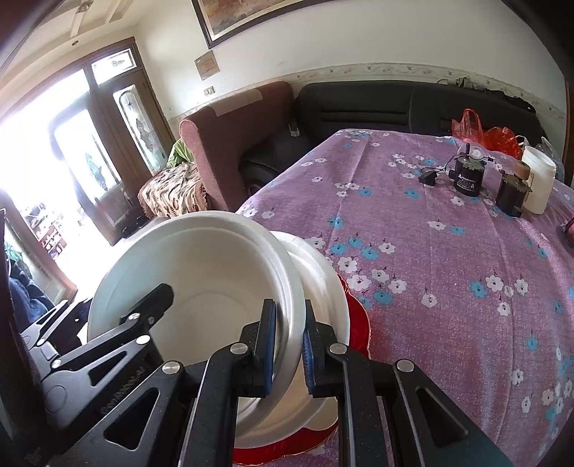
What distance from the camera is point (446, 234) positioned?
24.2 centimetres

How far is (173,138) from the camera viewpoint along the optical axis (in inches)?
106.38

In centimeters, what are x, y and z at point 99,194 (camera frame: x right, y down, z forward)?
(-241.5, -70.2, 207.7)

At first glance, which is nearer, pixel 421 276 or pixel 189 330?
pixel 189 330

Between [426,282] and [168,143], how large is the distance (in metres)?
3.464

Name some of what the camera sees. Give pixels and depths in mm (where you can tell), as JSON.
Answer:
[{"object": "dark motor", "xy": [511, 196]}, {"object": "white bowl", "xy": [201, 266], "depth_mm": 164}, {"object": "white jar", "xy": [538, 180]}, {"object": "red plate", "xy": [359, 323], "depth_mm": 158}, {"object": "small black pump", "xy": [466, 176], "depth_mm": 265}, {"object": "purple flowered tablecloth", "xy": [431, 252], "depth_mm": 234}]

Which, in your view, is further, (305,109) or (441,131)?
(305,109)

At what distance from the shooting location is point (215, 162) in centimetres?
121.5

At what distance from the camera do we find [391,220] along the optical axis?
28.8 centimetres

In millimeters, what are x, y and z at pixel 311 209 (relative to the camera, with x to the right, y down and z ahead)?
(44, -61, 343)

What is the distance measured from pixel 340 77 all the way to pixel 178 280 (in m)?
1.794

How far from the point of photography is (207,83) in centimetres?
184.1

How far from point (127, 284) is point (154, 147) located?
328.1 centimetres

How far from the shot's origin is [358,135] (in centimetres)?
54.4

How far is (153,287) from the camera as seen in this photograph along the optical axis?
0.151 metres

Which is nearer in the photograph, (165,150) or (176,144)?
(176,144)

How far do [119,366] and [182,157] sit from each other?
8.790 ft

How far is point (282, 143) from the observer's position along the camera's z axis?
135.5cm
